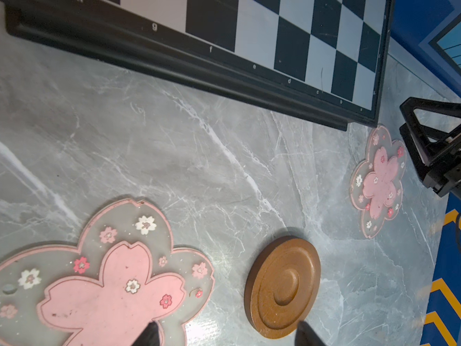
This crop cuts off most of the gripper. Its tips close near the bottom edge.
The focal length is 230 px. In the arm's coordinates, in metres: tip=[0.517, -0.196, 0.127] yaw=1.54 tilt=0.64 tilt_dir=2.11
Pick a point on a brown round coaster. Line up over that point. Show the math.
Brown round coaster: at (285, 271)
Spot straight below the gripper: (153, 254)
Error right in the picture ≈ 0.144 m
Error up in the picture ≈ -0.044 m
Picture right, in the arm's axes = (cos(yaw), sin(yaw)) = (cos(1.54), sin(1.54)) = (0.031, 1.000)
Picture up, in the arm's axes = (-sin(yaw), cos(yaw)) = (-1.000, 0.031)
Move = error right × picture right + error up × picture up = 0.144 × (0.031, 1.000) + (-0.044) × (-1.000, 0.031) = (0.048, 0.143) m
New position = tip + move = (0.517, -0.196) + (0.048, 0.143) = (0.565, -0.053) m
Length of the move = √(0.048² + 0.143²) = 0.151 m
Lined up before the move (within 0.02 m)? 0.151 ≥ 0.02, so no
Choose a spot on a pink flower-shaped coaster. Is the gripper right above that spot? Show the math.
Pink flower-shaped coaster: at (69, 303)
Spot straight below the gripper: (153, 254)
Error right in the picture ≈ -0.057 m
Error up in the picture ≈ -0.022 m
Picture right, in the arm's axes = (cos(yaw), sin(yaw)) = (cos(1.54), sin(1.54)) = (0.031, 1.000)
Picture up, in the arm's axes = (-sin(yaw), cos(yaw)) = (-1.000, 0.031)
Move = error right × picture right + error up × picture up = -0.057 × (0.031, 1.000) + (-0.022) × (-1.000, 0.031) = (0.020, -0.058) m
New position = tip + move = (0.517, -0.196) + (0.020, -0.058) = (0.537, -0.254) m
Length of the move = √(0.020² + (-0.058)²) = 0.061 m
Lined up (within 0.02 m)? 0.061 ≥ 0.02, so no
